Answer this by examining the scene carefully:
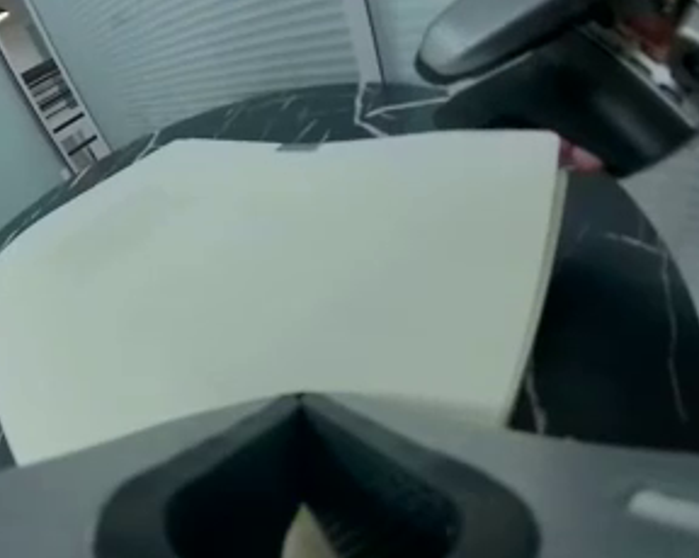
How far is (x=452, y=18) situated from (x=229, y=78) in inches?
24.79

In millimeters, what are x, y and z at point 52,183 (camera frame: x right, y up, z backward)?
(-1625, 483, -1562)

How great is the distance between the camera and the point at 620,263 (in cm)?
19.1

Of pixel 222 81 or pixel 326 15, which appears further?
pixel 222 81

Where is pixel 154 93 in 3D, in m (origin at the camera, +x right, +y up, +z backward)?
(-0.477, 0.454, -0.745)

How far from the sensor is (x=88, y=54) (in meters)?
0.739

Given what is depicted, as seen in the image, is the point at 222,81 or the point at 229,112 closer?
the point at 229,112

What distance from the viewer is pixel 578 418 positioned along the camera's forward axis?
149mm

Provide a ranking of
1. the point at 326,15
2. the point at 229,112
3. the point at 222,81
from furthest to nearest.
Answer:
the point at 222,81 → the point at 229,112 → the point at 326,15

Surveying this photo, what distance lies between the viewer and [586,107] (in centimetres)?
14.6

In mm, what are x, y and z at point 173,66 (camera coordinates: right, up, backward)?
(-374, 457, -646)

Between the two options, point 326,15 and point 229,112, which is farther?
point 229,112

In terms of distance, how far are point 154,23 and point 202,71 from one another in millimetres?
157

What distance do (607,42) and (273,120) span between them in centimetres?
40.8

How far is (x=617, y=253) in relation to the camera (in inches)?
7.70

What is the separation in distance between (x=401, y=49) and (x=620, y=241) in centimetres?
39.3

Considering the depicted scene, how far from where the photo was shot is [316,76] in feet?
1.744

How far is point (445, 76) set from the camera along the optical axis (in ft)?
0.428

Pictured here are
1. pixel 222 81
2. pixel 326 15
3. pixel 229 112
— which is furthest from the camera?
pixel 222 81

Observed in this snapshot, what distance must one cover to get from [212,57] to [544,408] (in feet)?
2.397

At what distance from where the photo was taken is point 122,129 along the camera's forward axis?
943 millimetres

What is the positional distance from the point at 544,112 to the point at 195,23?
2.188ft

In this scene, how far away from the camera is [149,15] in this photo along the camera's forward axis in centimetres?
55.9
